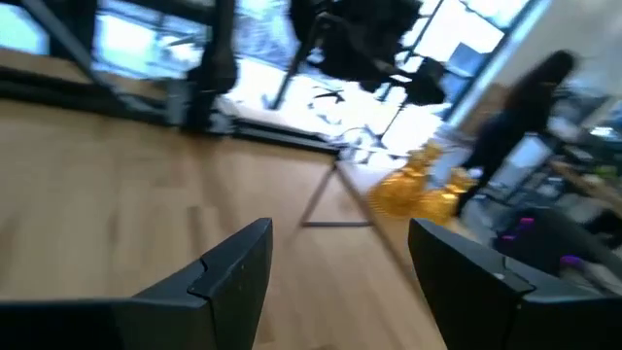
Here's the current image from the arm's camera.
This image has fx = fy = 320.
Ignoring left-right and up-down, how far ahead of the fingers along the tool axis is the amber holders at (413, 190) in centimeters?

around 32.6 cm

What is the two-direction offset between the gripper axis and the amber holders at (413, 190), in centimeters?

right by 12.9 cm and down by 12.3 cm

